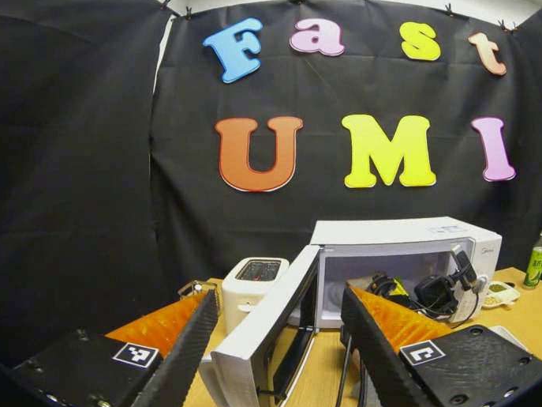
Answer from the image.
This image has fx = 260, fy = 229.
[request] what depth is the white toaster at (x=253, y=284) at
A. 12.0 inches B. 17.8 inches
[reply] B. 17.8 inches
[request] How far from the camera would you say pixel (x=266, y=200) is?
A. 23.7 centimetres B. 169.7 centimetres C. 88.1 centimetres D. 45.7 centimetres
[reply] C. 88.1 centimetres
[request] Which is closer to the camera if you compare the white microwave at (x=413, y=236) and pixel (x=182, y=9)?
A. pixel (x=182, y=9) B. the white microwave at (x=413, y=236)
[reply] B. the white microwave at (x=413, y=236)
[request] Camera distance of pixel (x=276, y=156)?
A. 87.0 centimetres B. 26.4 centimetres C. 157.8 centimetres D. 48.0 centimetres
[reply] A. 87.0 centimetres
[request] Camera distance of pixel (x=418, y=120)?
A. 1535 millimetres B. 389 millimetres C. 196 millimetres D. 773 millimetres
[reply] D. 773 millimetres
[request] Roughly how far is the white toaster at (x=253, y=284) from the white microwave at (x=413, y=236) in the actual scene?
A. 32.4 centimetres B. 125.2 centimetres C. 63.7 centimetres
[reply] A. 32.4 centimetres
